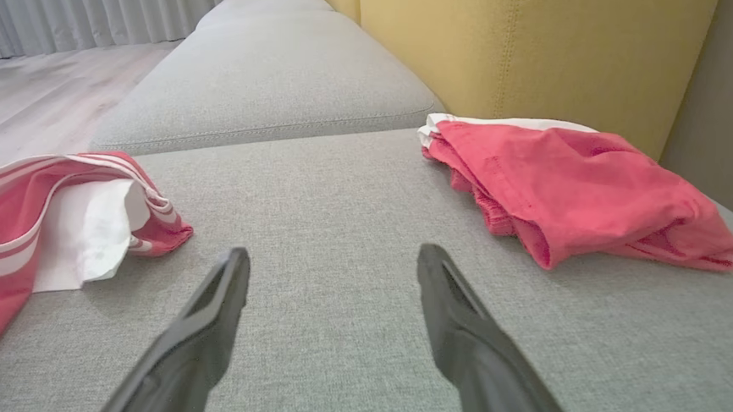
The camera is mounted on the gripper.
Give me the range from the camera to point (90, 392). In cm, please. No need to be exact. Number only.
17
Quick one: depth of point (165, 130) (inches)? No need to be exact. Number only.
22
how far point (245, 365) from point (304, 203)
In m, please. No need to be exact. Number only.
0.14
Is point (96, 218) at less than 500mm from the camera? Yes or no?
yes
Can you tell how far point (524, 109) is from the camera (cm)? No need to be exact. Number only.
60
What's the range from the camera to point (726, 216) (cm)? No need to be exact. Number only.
31
